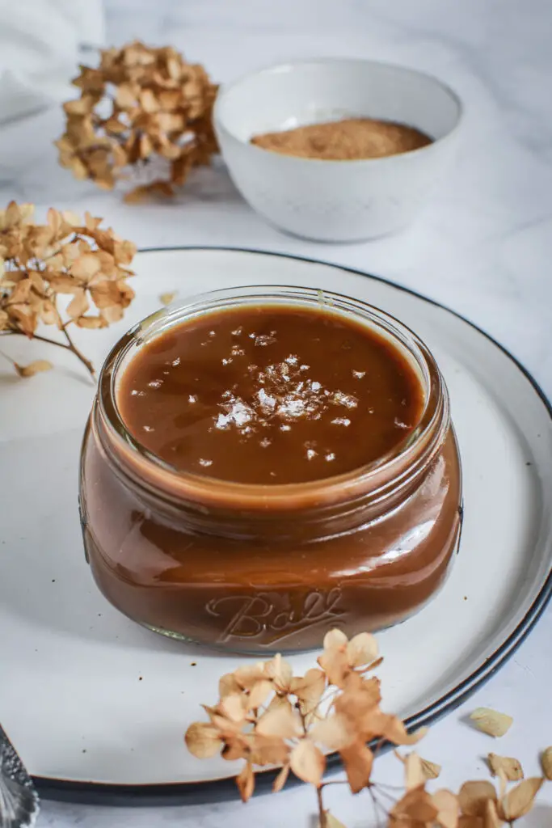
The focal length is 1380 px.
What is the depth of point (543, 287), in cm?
49.5
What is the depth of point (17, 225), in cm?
41.6
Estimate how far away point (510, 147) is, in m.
0.617
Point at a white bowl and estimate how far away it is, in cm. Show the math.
Pixel: (322, 179)
Endpoints: (218, 140), (452, 147)
Span in pixels = √((452 - 218)² + (147 - 140)²) = 234 px
True span ≈ 8.6 cm
Depth = focal length × true span / span in pixels = 1380 × 8.6 / 234 = 50.7 cm
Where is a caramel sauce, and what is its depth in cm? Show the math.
Pixel: (269, 394)
Endpoints: (117, 397), (420, 394)
Span in pixels = √((420 - 117)² + (397 - 394)²) = 303 px
True span ≈ 7.7 cm
Depth = focal length × true span / span in pixels = 1380 × 7.7 / 303 = 35.1 cm
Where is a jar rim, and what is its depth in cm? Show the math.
Pixel: (268, 491)
Endpoints: (99, 411), (444, 389)
Span in pixels = √((444 - 99)² + (411 - 389)²) = 346 px
True span ≈ 8.5 cm
Depth = focal length × true span / span in pixels = 1380 × 8.5 / 346 = 33.9 cm
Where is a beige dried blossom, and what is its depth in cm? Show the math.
Pixel: (140, 118)
Endpoints: (61, 157), (212, 83)
Span in pixels = √((212 - 61)² + (157 - 83)²) = 168 px
True span ≈ 6.6 cm
Depth = focal length × true span / span in pixels = 1380 × 6.6 / 168 = 54.2 cm
